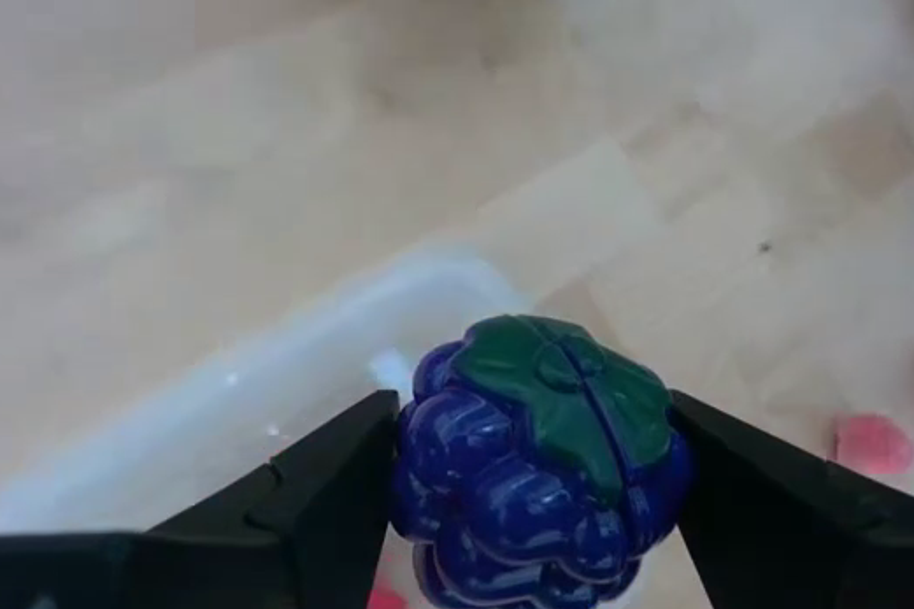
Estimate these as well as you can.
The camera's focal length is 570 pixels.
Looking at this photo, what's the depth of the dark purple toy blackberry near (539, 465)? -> Roughly 7.7 cm
